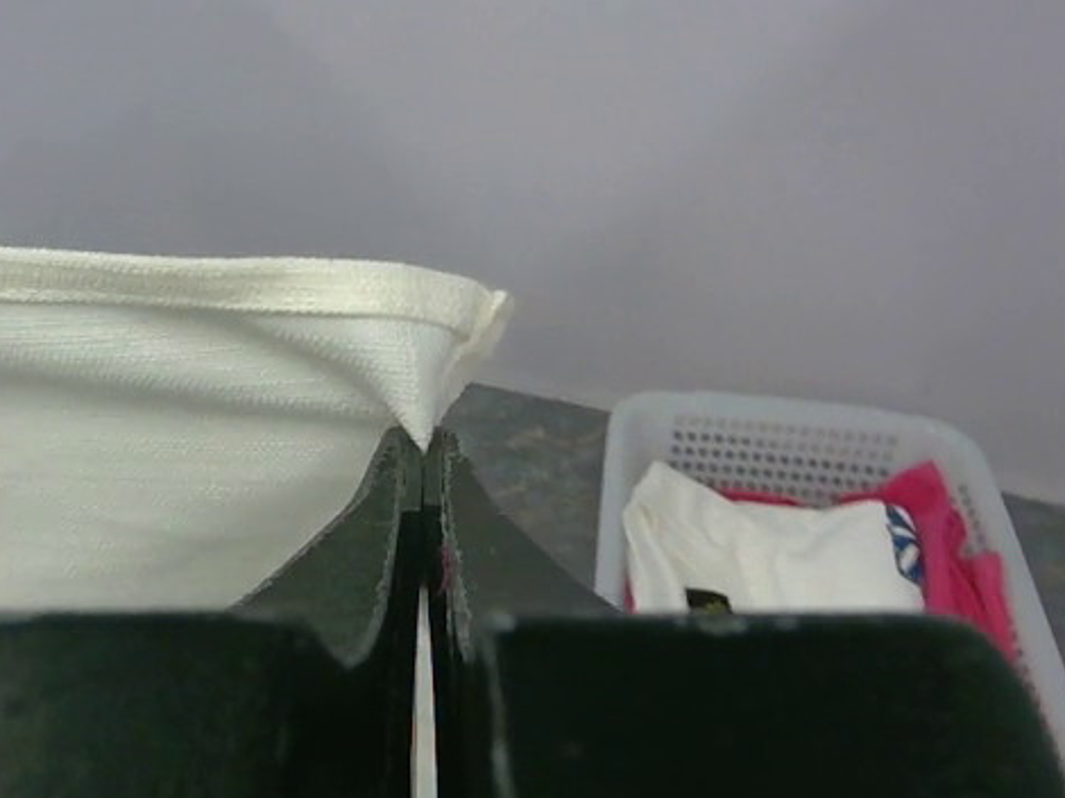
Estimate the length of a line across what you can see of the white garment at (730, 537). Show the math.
Real size ≈ 19.6 cm
Endpoints: (626, 537), (914, 537)
Size in pixels = 914 − 626 = 288 px
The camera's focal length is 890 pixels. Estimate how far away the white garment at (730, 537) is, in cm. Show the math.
Depth = focal length × real size / size in pixels = 890 × 19.6 / 288 = 60.6 cm
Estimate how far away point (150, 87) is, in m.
0.765
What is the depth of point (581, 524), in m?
0.722
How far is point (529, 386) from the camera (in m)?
0.836
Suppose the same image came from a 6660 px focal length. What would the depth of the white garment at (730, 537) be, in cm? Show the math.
Depth = focal length × real size / size in pixels = 6660 × 19.6 / 288 = 453.3 cm
